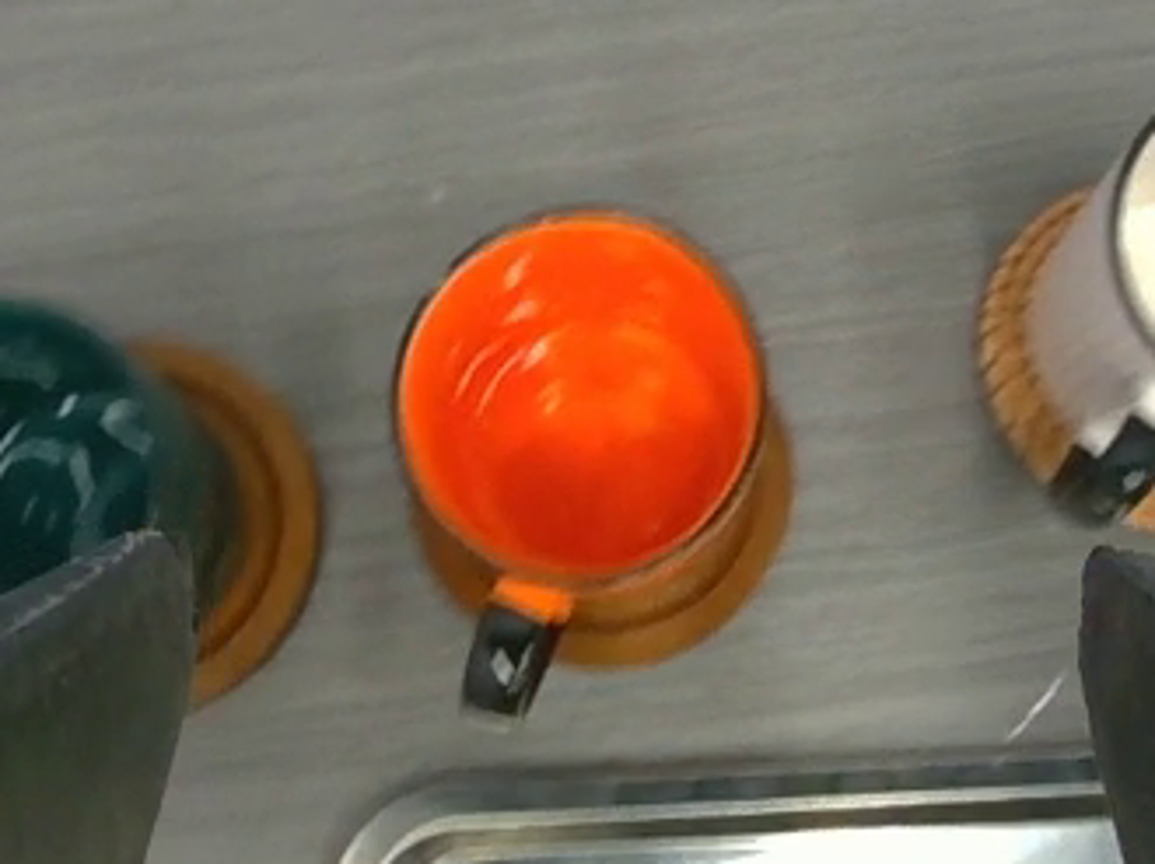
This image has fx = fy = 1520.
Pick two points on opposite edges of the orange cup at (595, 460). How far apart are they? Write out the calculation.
Physical span ≈ 9.2 cm
Opposite edges: (535, 221), (630, 598)
Apparent span = sqrt((630 - 535)^2 + (598 - 221)^2) = 389 px
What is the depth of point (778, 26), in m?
0.469
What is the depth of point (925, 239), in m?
0.455
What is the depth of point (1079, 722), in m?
0.424
